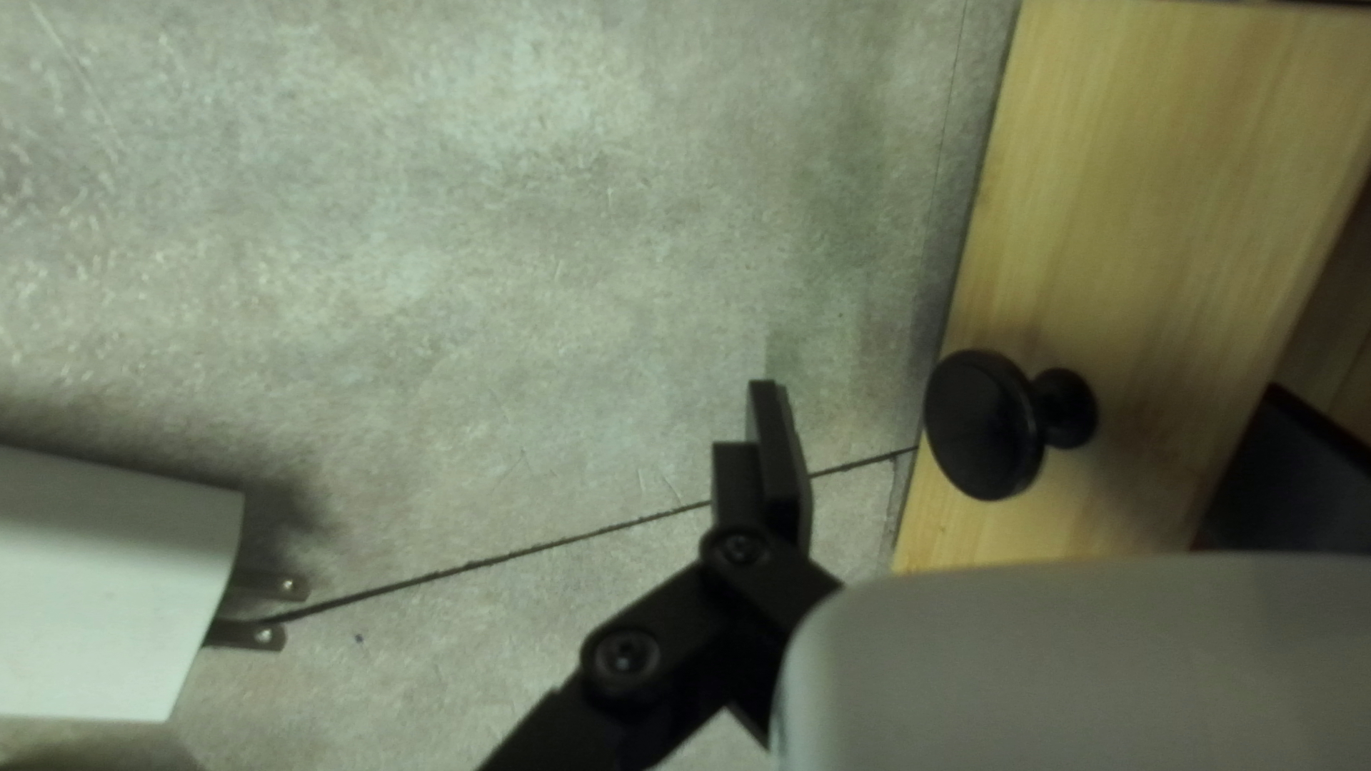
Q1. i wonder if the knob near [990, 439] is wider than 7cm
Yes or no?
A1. no

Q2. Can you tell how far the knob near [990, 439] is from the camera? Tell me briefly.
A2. The z-distance from the camera to the knob near [990, 439] is 16.7cm.

